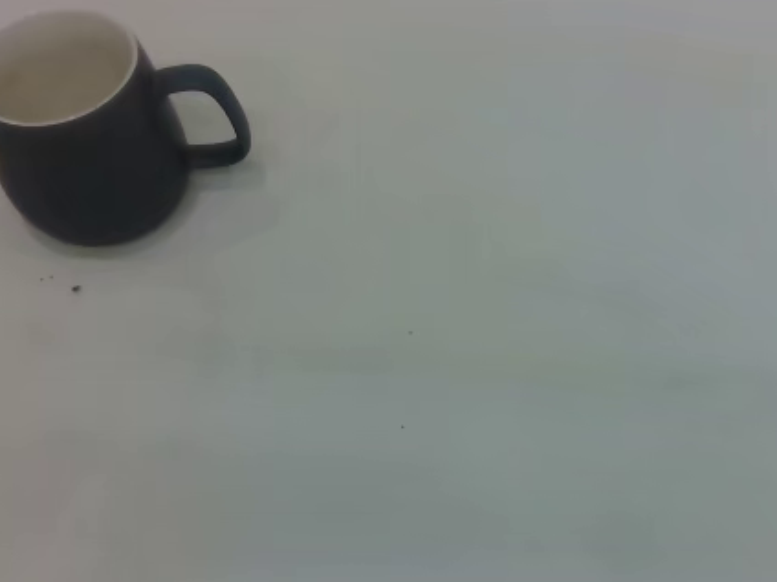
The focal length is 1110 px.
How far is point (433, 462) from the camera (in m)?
0.512
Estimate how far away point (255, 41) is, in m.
0.636
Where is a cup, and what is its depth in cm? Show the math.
Pixel: (90, 154)
Endpoints: (4, 187), (155, 68)
Apparent size = √((155 − 4)² + (187 − 68)²) = 192 px
True size ≈ 9.6 cm
Distance from the camera = focal length × true size / apparent size = 1110 × 9.6 / 192 = 55.5 cm
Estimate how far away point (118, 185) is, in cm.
53.5
